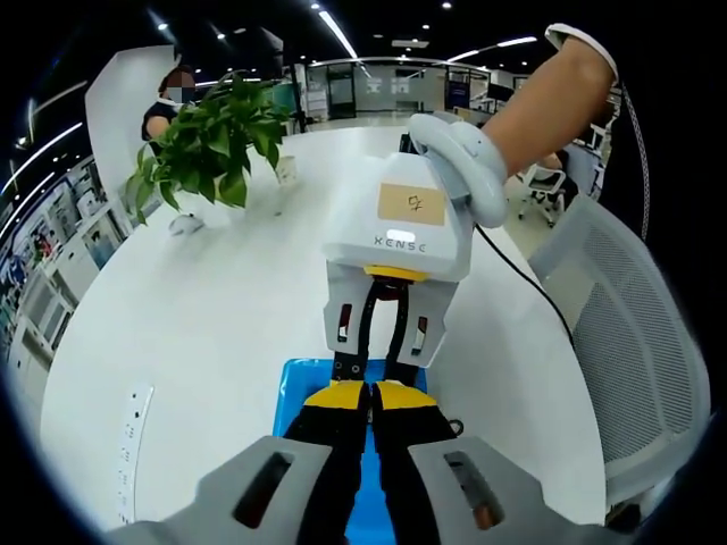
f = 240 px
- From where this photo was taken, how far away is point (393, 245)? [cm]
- 8.5 centimeters
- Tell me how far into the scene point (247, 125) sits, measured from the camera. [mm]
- 346 millimeters
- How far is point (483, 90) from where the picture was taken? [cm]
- 373.2 centimeters
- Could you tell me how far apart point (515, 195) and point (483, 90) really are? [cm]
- 370.2 centimeters
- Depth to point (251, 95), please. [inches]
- 13.9 inches
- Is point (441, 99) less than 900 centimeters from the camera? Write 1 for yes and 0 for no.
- 1
